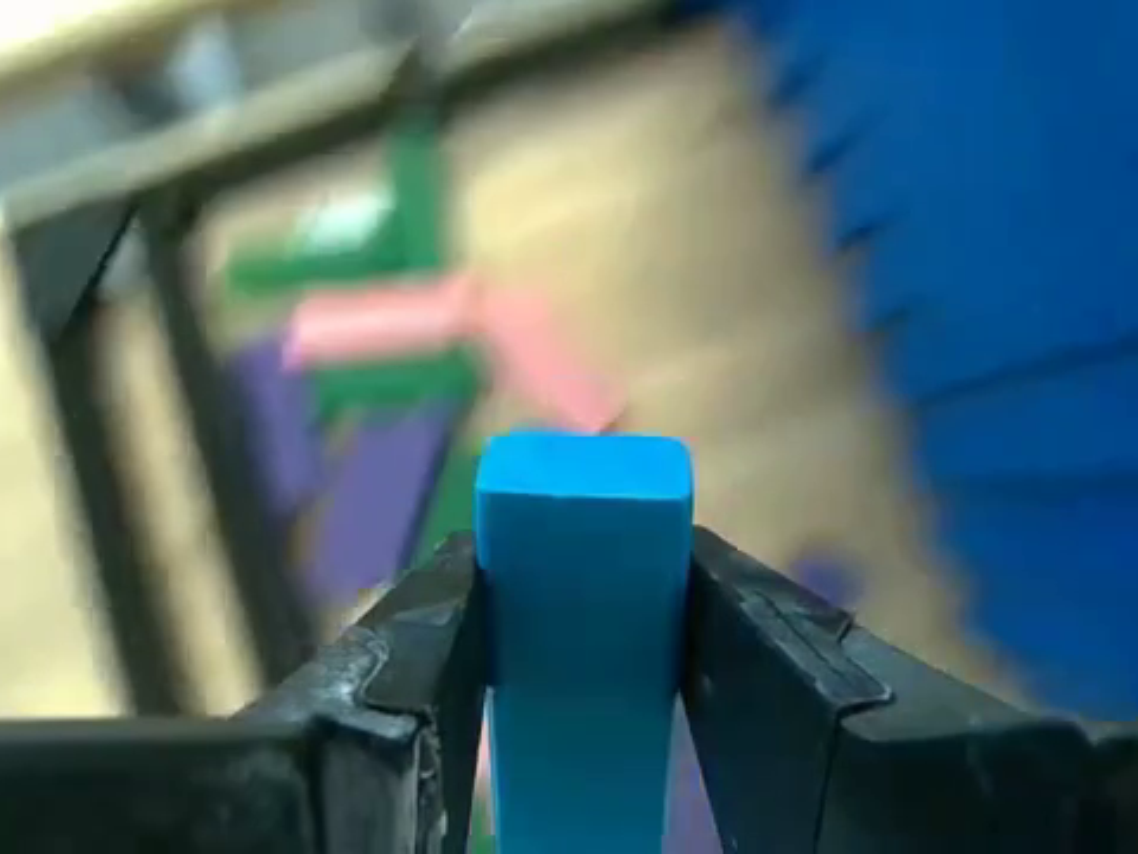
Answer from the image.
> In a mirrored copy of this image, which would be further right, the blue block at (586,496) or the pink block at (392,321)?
the pink block
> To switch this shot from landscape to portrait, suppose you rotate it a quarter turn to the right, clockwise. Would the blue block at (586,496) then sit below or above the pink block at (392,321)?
below
